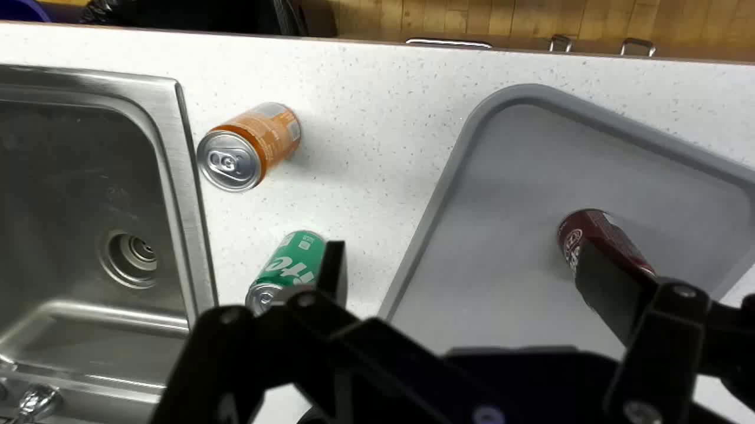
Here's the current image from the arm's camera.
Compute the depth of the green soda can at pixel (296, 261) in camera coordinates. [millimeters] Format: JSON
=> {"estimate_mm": 427}
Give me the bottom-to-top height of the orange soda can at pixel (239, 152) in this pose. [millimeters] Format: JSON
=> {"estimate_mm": 104}
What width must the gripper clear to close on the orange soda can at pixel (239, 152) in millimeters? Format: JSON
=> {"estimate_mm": 50}
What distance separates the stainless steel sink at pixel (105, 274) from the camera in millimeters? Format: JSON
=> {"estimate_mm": 735}
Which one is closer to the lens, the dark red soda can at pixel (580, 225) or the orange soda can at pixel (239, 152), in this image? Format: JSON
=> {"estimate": "orange soda can"}
